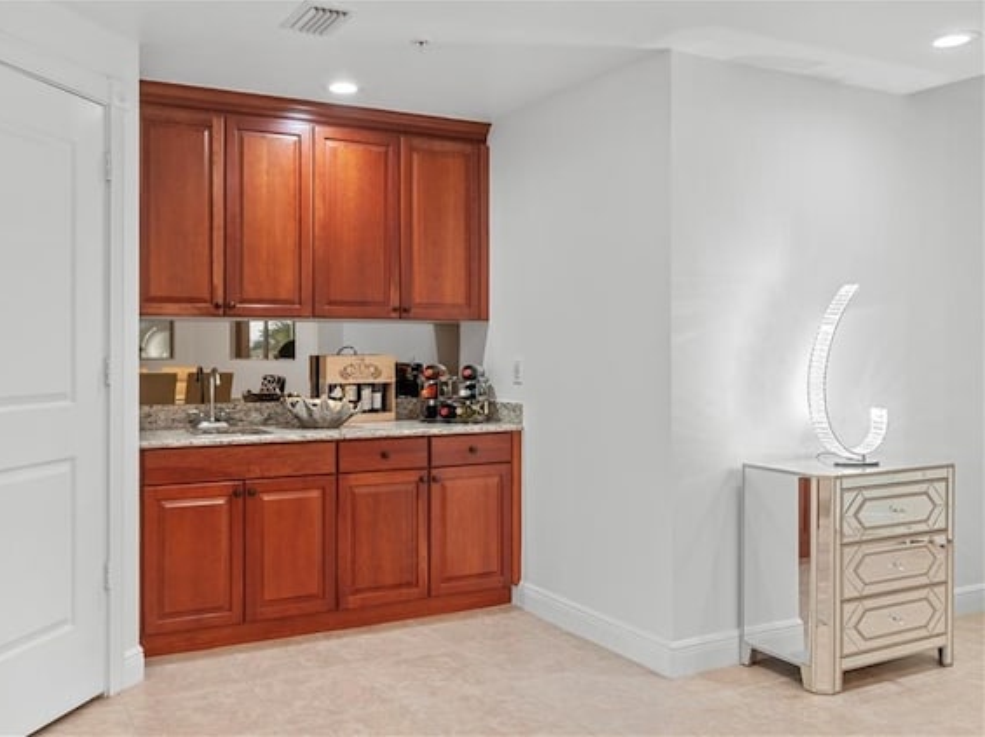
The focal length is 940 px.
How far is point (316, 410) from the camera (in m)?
4.29
